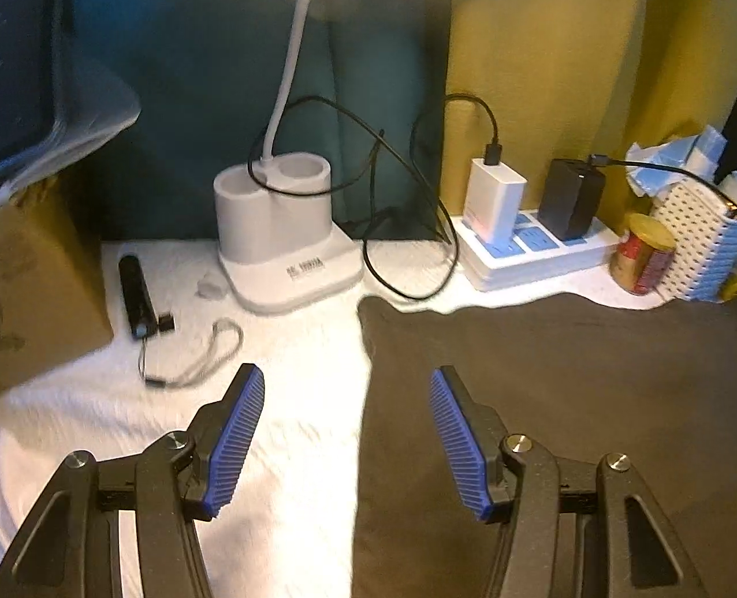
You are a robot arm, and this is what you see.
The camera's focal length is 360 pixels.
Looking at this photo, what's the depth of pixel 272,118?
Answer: about 8.5 in
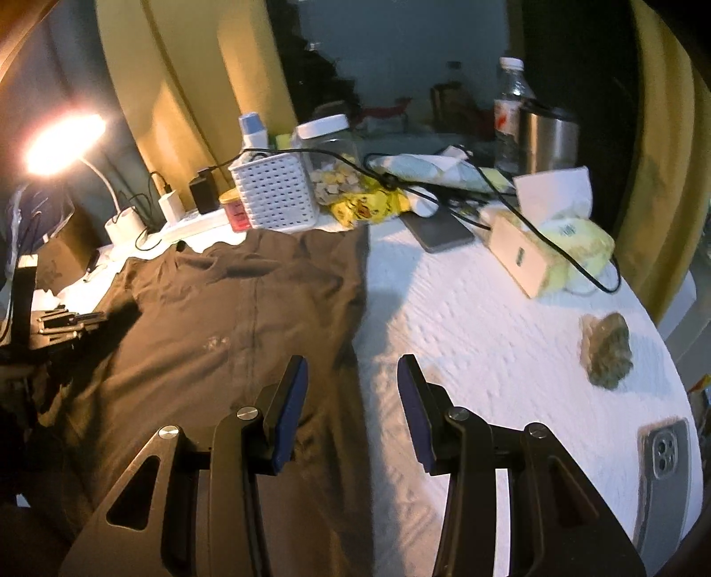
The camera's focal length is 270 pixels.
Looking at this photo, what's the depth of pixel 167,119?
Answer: about 12.4 in
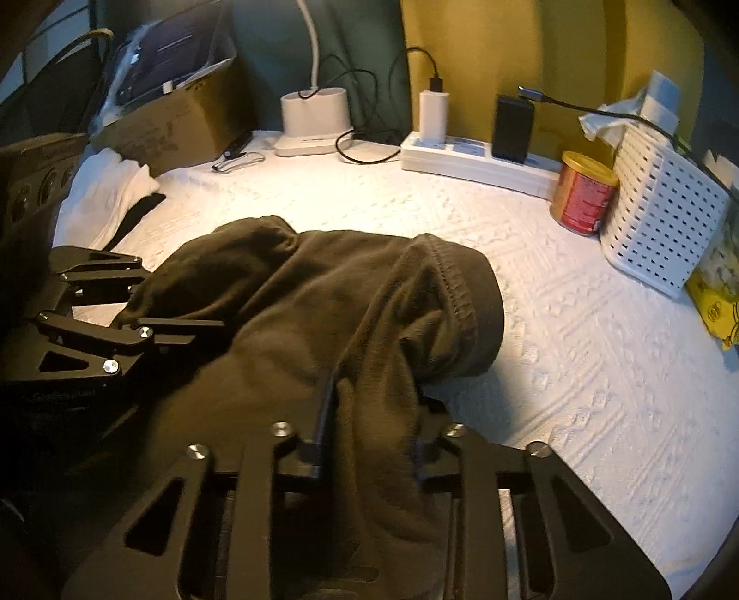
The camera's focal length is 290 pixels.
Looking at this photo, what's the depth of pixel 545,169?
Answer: about 9.0 in
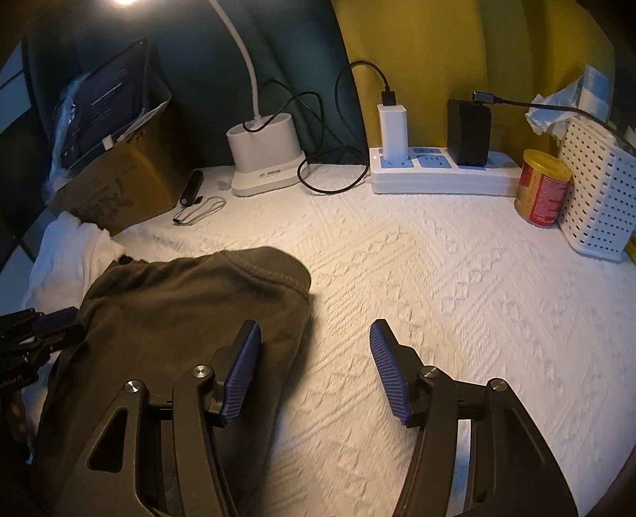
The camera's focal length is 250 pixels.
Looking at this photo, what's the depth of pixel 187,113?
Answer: about 11.7 in
